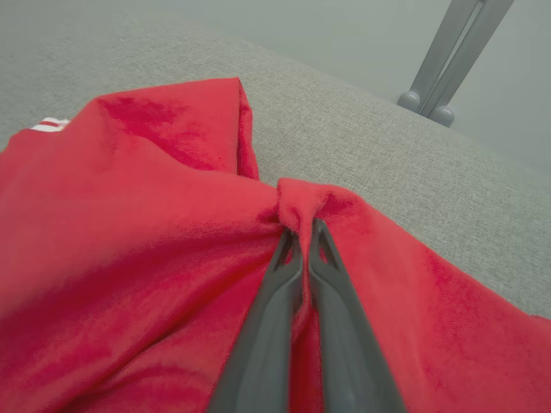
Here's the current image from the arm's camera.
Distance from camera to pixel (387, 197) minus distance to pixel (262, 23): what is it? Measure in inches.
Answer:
-16.0
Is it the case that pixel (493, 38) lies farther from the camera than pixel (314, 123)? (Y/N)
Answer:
Y.
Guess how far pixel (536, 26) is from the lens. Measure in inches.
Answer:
13.9
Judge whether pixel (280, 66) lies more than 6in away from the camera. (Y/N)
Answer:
Y.
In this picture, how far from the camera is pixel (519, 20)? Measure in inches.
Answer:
14.2
